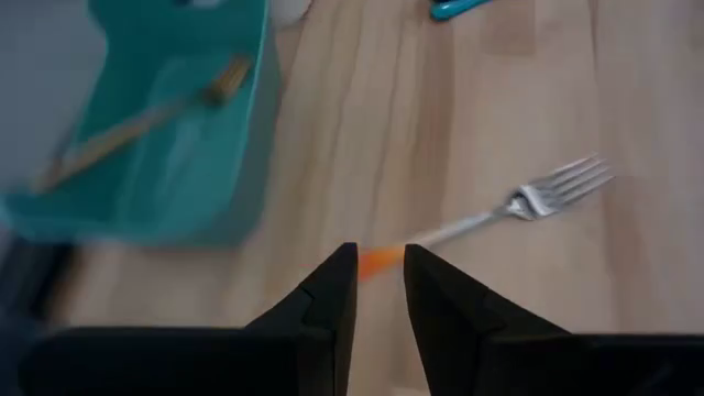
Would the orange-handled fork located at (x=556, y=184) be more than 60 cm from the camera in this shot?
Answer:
no
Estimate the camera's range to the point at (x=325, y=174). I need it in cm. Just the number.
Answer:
27.8
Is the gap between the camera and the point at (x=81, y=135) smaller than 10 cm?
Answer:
no
